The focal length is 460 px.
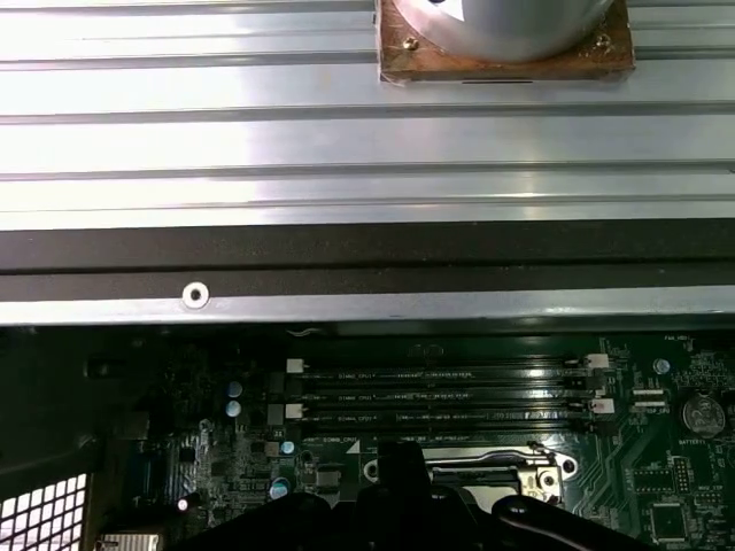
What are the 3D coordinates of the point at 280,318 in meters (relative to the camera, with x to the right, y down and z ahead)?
(-0.016, 0.007, 0.085)

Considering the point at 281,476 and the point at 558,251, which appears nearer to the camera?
the point at 558,251

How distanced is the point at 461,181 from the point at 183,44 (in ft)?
0.655

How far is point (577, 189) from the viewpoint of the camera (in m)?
0.271

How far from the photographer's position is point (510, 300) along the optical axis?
0.085 meters

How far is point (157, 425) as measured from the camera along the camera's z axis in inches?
8.71

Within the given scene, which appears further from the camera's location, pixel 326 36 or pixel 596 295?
pixel 326 36

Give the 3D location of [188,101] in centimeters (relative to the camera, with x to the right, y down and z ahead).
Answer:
(-11.1, -11.3, 28.3)

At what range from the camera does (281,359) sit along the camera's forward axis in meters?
0.230

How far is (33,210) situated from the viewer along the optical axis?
27.2cm

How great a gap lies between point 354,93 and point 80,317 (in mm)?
239

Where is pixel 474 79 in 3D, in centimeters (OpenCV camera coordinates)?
(6.8, -12.7, 28.5)

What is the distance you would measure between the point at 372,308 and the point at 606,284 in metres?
0.045

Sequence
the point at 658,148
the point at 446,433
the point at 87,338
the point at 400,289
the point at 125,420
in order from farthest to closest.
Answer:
1. the point at 658,148
2. the point at 446,433
3. the point at 125,420
4. the point at 87,338
5. the point at 400,289

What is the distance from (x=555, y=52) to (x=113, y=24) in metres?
0.284

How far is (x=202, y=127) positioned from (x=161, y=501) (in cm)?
21.0

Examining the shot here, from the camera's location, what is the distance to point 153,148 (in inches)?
10.91

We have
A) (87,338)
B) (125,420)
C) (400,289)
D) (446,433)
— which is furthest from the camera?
(446,433)

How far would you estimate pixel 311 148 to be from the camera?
278 millimetres

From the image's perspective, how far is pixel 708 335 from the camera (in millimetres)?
231

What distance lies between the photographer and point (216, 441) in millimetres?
222

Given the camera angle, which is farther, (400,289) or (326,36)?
(326,36)

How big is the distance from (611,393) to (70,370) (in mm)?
232
